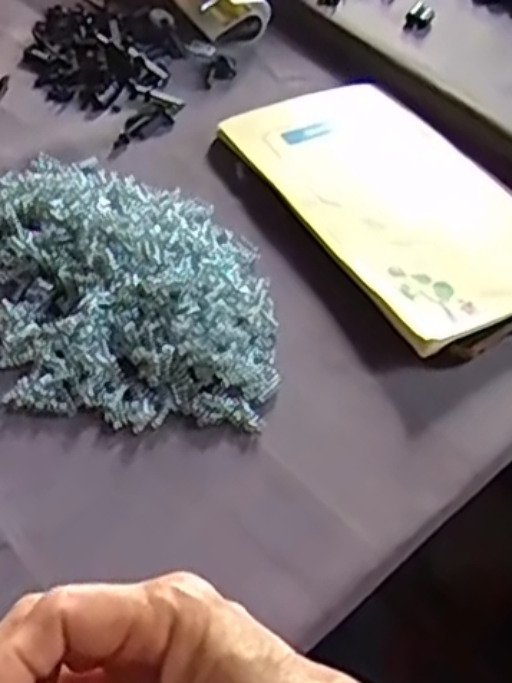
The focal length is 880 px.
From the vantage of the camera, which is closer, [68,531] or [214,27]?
[68,531]

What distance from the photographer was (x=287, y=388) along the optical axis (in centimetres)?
43.3

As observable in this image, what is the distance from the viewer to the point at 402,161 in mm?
550

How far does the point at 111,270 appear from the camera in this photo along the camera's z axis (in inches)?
17.36

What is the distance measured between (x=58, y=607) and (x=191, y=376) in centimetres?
16.6

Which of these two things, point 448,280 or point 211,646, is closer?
point 211,646

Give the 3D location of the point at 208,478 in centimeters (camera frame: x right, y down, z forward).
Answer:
(-2.1, 6.0, 39.3)

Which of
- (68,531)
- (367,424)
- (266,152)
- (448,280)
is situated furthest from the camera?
(266,152)

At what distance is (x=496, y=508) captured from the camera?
0.812 metres

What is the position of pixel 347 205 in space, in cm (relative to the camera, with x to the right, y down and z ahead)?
(5.3, -7.8, 50.3)

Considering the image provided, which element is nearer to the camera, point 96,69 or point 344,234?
point 344,234

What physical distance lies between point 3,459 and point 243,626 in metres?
0.153

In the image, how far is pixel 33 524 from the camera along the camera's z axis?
14.51 inches

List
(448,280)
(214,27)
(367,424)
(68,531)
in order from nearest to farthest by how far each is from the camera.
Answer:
(68,531) → (367,424) → (448,280) → (214,27)

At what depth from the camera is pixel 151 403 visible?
411 mm

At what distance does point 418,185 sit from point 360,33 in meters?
0.171

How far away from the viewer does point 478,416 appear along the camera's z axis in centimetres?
43.4

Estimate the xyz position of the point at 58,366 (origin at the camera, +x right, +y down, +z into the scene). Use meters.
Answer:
(-0.094, 0.012, 0.414)

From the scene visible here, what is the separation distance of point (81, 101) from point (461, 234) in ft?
0.849

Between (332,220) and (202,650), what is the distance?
28.6cm

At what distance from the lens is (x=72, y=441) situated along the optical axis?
397 millimetres

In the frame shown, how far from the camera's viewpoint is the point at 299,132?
1.800 feet

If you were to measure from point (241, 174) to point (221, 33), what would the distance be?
15.4 centimetres
